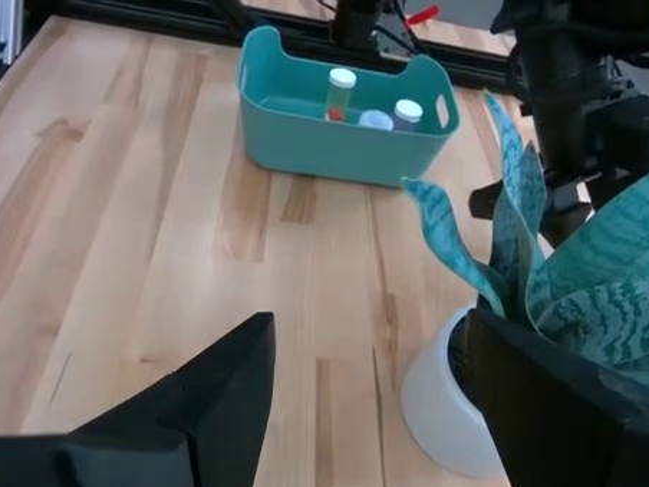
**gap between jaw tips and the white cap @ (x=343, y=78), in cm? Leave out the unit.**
40.5

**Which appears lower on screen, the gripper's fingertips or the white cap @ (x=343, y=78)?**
the gripper's fingertips

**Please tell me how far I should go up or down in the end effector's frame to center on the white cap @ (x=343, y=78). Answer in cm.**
up 5.6

